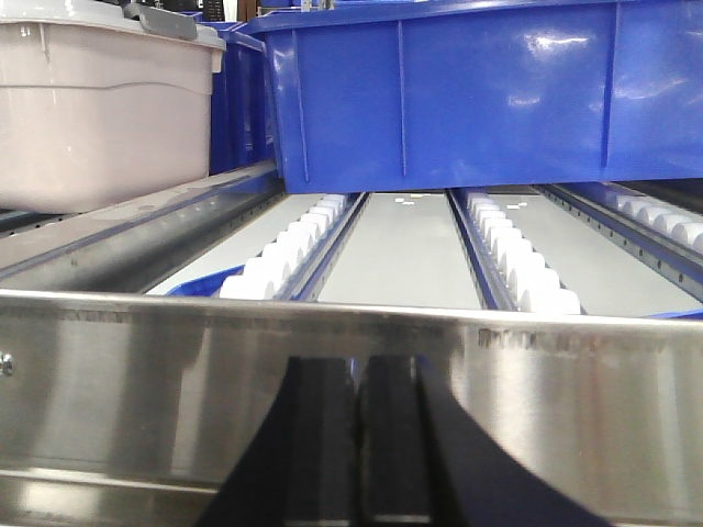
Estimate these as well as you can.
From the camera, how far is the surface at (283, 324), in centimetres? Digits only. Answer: 17.7
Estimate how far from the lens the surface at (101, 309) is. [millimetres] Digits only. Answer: 186
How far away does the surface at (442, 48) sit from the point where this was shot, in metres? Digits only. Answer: 0.509
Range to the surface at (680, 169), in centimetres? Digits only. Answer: 52.4
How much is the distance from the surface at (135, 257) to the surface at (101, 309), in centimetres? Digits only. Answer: 17.6
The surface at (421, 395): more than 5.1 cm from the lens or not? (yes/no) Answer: Yes
